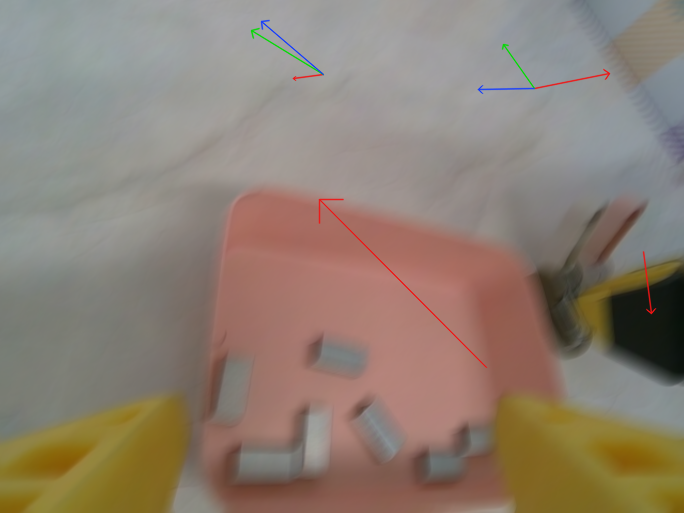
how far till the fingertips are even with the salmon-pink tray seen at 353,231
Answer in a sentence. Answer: The approach depth from the fingertips to the salmon-pink tray seen at 353,231 is about 13.5 centimeters.
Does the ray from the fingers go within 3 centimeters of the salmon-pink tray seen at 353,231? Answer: Yes
